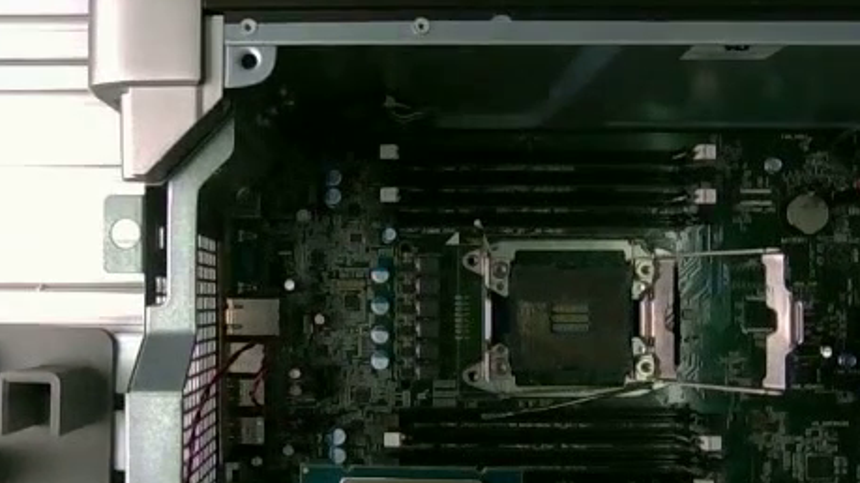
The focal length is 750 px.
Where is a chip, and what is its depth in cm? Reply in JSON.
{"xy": [566, 315], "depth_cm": 35.9}
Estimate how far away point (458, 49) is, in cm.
22.0
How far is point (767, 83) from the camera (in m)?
0.273
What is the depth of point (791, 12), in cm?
21.2
